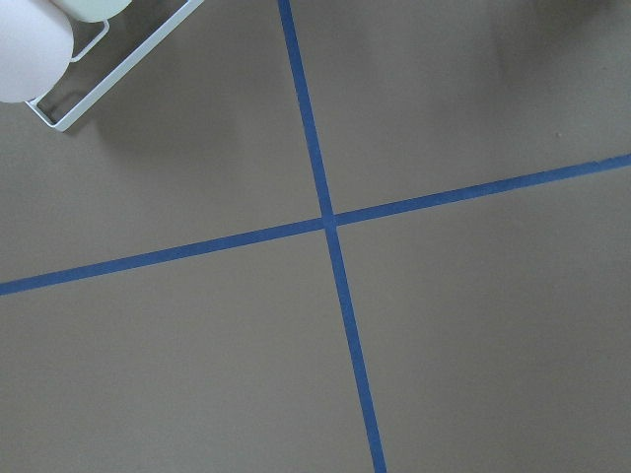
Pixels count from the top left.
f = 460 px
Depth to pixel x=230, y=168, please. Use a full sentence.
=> From the viewpoint of this photo, pixel x=230, y=168 is 38.5 cm away.
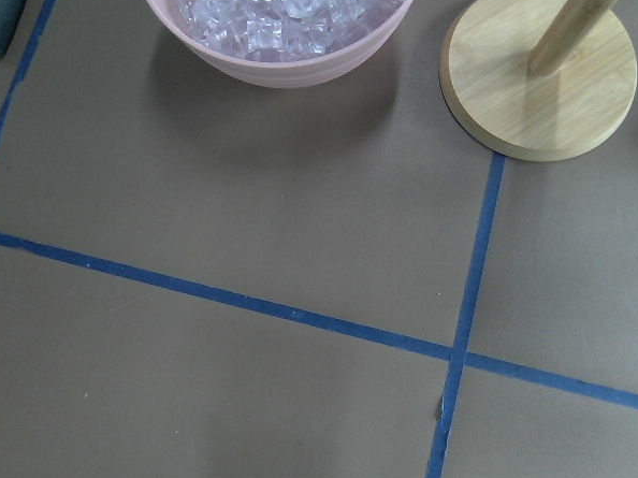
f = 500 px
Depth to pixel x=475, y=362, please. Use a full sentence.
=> From the viewpoint of this photo, pixel x=475, y=362 is 35.6 cm away.
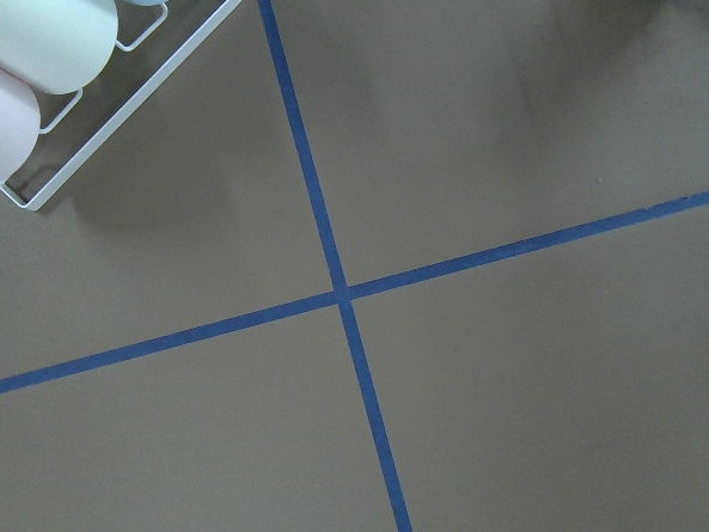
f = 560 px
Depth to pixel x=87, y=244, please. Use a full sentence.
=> From the viewpoint of this photo, pixel x=87, y=244 is 41.0 cm away.
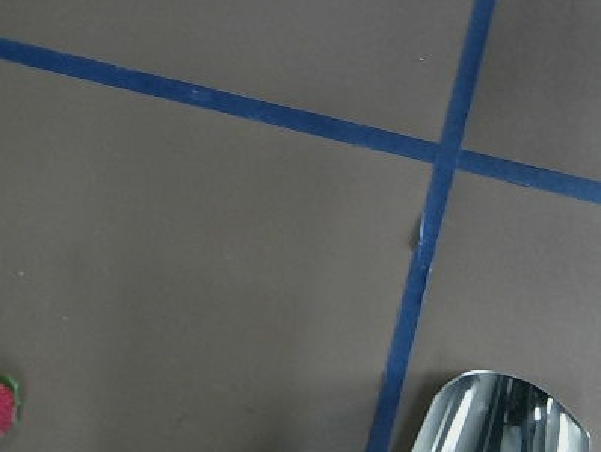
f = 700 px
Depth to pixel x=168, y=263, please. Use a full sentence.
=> From the viewpoint of this photo, pixel x=168, y=263 is 33.2 cm away.
